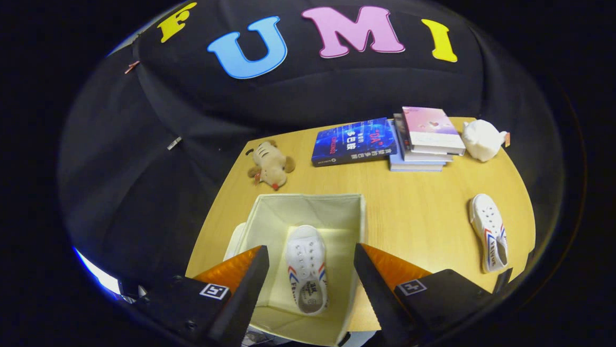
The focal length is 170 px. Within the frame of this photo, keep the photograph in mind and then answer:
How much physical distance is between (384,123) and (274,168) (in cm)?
40.5

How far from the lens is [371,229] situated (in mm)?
362

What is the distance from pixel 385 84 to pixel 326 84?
0.248m

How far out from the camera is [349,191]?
0.463 metres

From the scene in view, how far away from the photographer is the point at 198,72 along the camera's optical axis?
1.819 feet

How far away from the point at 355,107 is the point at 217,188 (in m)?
0.943

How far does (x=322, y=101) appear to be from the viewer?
2.257 feet

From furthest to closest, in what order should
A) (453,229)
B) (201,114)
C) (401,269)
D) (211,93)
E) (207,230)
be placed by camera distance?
1. (201,114)
2. (211,93)
3. (207,230)
4. (453,229)
5. (401,269)

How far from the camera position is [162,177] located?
670 mm

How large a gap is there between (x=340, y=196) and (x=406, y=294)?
0.211 m

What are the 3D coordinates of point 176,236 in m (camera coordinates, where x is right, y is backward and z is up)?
(-0.704, -0.667, -0.370)

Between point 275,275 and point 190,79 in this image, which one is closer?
point 275,275

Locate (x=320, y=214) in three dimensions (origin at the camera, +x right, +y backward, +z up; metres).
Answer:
(0.024, -0.332, -0.093)

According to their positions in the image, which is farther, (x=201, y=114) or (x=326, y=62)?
(x=201, y=114)

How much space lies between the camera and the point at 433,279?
0.059 m

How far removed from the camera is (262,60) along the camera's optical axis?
1.770 feet

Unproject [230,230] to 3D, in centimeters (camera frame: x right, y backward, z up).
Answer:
(-25.3, -49.7, -20.8)

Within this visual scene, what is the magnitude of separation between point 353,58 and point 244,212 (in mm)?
763

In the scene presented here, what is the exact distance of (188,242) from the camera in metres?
0.721

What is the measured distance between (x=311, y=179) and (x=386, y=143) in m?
0.257

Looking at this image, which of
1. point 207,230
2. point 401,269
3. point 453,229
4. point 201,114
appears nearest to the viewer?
point 401,269

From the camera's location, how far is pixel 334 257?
33.2 centimetres

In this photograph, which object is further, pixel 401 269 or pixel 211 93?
pixel 211 93
